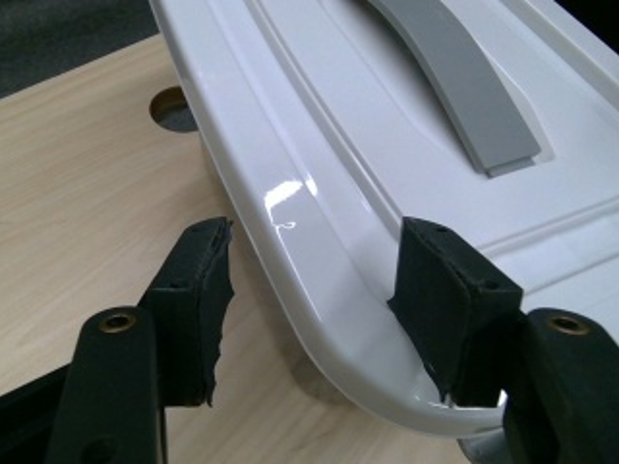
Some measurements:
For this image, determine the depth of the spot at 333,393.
8.7 inches
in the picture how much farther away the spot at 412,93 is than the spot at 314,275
2.0 inches
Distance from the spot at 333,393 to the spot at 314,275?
5.9 inches
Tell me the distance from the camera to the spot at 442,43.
5.7 inches
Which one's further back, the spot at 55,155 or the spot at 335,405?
the spot at 55,155
